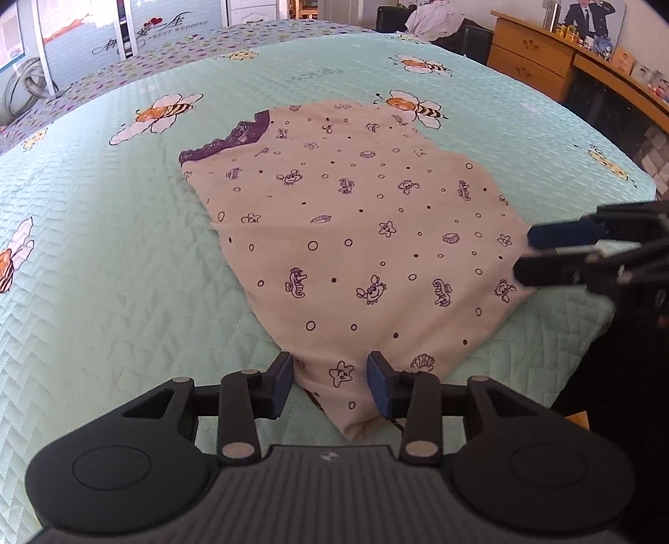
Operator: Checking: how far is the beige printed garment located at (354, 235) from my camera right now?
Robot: 0.197 m
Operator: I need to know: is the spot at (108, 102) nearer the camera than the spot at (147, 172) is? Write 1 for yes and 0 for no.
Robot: 0
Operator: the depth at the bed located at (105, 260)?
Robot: 0.207 m
